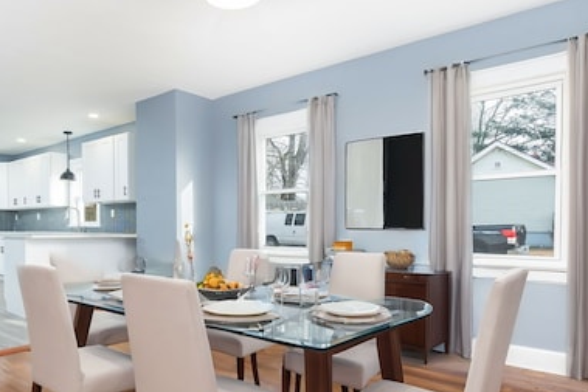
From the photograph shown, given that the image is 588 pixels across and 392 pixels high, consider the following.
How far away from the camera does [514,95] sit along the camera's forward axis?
147 inches

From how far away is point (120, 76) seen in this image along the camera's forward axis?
4.52 m

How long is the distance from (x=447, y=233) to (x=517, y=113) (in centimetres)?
107

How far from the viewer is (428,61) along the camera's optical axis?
3.98 metres

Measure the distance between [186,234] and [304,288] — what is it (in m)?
3.14

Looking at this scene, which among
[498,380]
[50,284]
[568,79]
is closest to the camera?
[498,380]

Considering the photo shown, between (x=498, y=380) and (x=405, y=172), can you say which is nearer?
(x=498, y=380)

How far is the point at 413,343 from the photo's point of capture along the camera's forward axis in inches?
140

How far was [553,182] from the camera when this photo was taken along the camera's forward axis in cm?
360

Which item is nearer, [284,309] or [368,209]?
[284,309]

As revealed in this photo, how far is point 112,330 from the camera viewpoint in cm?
253

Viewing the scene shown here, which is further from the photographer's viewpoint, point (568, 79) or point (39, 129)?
point (39, 129)

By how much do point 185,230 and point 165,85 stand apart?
160cm

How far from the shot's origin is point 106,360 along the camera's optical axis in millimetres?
1980

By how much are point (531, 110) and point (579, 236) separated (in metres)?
1.05

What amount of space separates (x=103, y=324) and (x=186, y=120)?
3.03 metres

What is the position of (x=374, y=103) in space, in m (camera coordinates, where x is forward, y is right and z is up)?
(4.25, 0.71, 0.83)

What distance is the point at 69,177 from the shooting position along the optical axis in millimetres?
6535

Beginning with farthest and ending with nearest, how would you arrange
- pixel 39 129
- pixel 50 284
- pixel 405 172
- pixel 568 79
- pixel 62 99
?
pixel 39 129 → pixel 62 99 → pixel 405 172 → pixel 568 79 → pixel 50 284

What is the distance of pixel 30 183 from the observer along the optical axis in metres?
7.68

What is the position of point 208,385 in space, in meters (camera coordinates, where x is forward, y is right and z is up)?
(1.33, -0.27, -0.59)

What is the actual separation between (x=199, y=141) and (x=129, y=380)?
3625mm

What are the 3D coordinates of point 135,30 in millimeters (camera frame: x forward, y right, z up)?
(3494, -1250, 1291)
